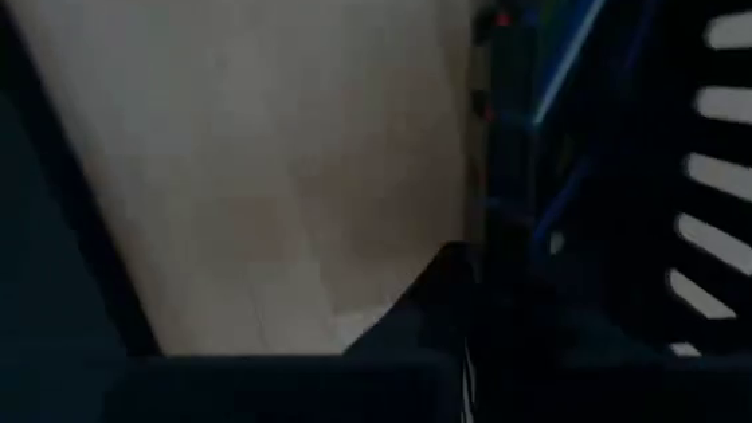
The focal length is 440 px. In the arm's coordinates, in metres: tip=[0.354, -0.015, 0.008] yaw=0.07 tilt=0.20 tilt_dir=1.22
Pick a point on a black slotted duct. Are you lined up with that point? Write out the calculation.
Black slotted duct: pixel (723, 141)
Where the gripper would land: (466, 248)
Gap right in the image ≈ 0.057 m
Gap up in the image ≈ 0.029 m
Image right, in the arm's axes = (cos(yaw), sin(yaw)) = (cos(0.07), sin(0.07)) = (0.998, 0.070)
Image up, in the arm's axes = (-sin(yaw), cos(yaw)) = (-0.070, 0.998)
Move = gap right × image right + gap up × image up = 0.057 × (0.998, 0.070) + 0.029 × (-0.070, 0.998) = (0.055, 0.033) m
Goal = tip + move = (0.354, -0.015) + (0.055, 0.033) = (0.409, 0.018) m
Length of the move = √(0.055² + 0.033²) = 0.064 m
Lined up (within 0.02 m)? 0.064 ≥ 0.02, so no
